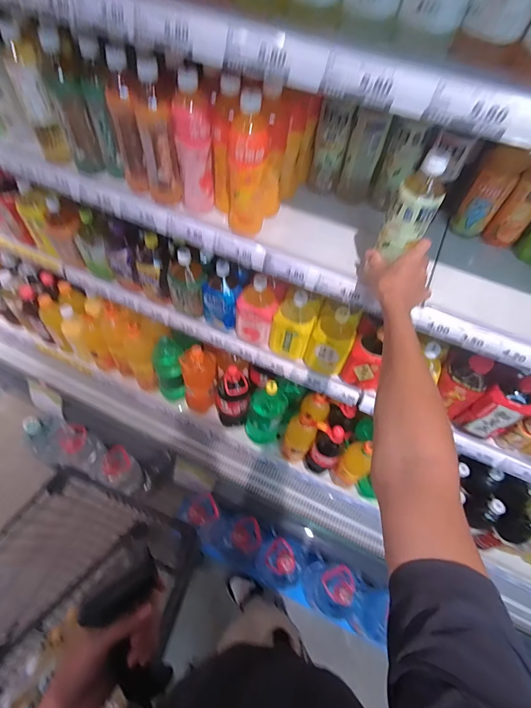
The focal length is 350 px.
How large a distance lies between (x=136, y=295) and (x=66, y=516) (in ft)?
1.979

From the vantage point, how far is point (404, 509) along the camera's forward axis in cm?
30.0

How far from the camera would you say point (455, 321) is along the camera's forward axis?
60.9cm

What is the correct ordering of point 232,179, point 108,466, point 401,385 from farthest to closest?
point 108,466, point 232,179, point 401,385

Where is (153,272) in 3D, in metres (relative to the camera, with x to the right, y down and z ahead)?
(-0.281, -0.200, 0.880)

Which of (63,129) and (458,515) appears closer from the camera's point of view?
(458,515)

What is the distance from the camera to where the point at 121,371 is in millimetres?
1246

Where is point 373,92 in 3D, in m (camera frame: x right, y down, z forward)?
(0.125, -0.303, 0.429)

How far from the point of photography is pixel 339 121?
655 mm

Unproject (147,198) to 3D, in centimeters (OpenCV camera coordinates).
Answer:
(-24.2, -31.5, 72.9)

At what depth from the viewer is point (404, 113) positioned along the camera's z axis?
43.1 centimetres

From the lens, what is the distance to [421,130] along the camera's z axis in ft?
2.019

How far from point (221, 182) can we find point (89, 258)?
19.91 inches

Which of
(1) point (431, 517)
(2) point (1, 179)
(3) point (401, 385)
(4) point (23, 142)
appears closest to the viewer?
(1) point (431, 517)

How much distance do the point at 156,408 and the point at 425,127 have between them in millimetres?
1097

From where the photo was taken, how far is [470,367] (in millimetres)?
723

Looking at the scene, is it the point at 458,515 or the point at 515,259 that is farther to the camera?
the point at 515,259

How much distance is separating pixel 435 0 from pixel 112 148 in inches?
21.87

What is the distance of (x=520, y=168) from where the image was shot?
0.606 metres

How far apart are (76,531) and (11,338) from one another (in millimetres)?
882

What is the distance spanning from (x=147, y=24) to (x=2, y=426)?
5.190ft

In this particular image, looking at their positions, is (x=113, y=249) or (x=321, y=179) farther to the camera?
(x=113, y=249)

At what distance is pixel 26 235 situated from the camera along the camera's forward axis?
39.48 inches
